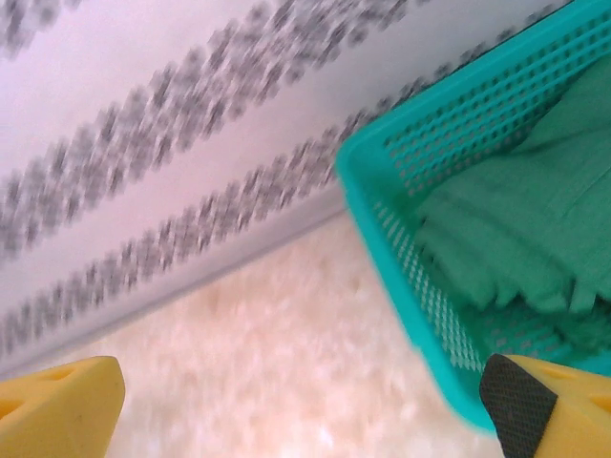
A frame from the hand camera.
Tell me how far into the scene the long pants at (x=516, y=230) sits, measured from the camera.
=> 247 mm
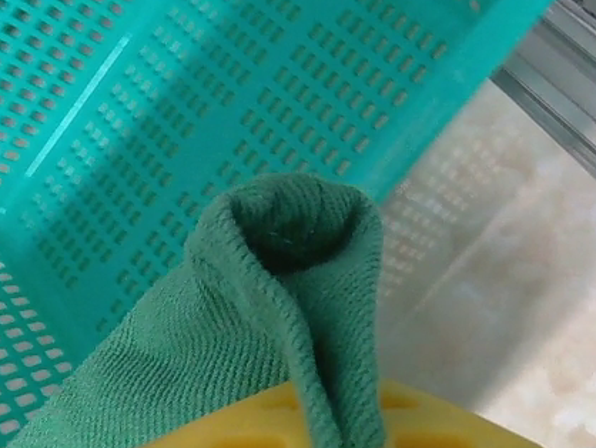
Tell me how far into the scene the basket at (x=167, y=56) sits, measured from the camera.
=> 346 mm
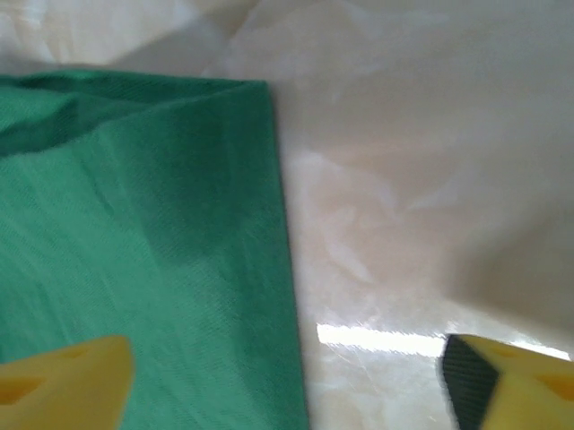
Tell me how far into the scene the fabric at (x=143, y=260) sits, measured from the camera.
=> 140 mm
